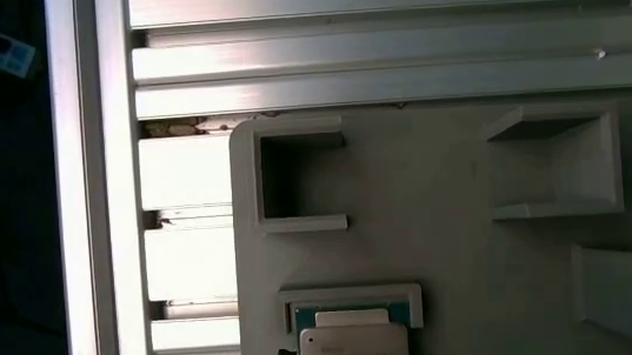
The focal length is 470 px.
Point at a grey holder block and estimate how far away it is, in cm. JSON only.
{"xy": [554, 152], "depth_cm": 19.1}
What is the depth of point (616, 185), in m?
0.155
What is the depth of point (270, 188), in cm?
17.0
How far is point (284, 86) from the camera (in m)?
0.203
